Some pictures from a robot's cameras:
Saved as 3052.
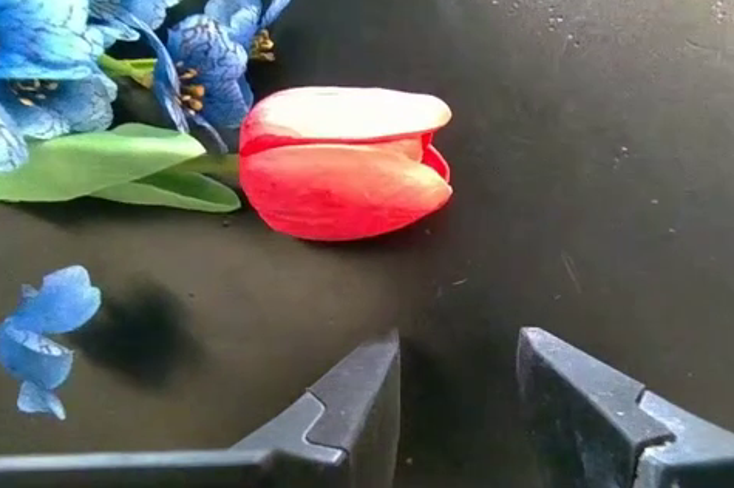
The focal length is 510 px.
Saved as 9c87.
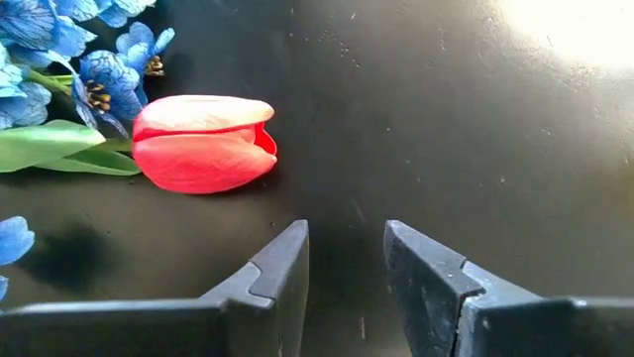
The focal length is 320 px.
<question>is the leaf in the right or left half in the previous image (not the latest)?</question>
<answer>left</answer>
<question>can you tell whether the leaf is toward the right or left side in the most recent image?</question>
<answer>left</answer>
